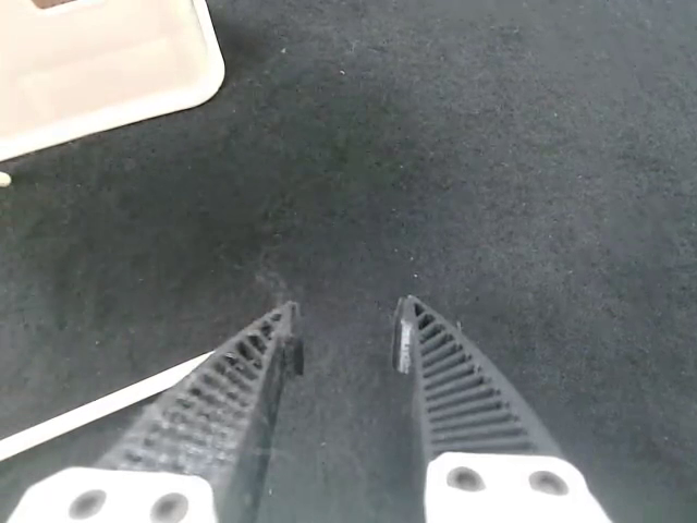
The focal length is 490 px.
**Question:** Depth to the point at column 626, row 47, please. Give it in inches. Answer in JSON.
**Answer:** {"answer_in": 8.5}

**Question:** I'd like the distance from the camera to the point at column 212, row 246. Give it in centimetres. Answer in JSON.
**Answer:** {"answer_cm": 19.1}

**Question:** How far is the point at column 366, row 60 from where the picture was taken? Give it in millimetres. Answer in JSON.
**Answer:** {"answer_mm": 219}

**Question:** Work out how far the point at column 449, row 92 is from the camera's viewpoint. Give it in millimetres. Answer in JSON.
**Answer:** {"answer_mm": 211}

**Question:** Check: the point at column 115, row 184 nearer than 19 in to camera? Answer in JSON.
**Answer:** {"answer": true}

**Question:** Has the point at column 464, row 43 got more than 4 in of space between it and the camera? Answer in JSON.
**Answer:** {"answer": true}

